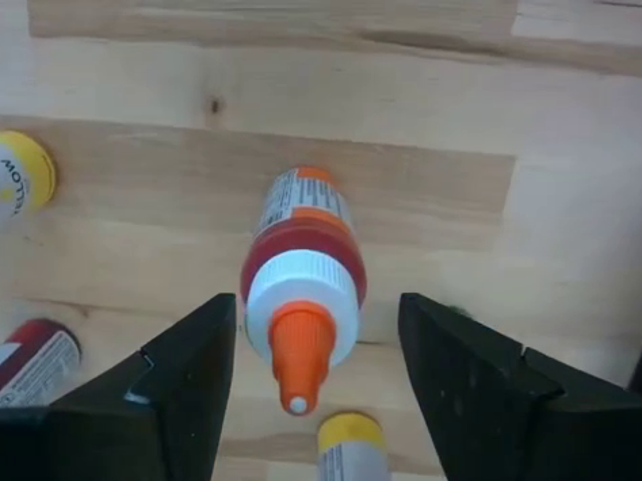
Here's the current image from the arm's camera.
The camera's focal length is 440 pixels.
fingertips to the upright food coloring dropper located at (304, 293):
0.015 m
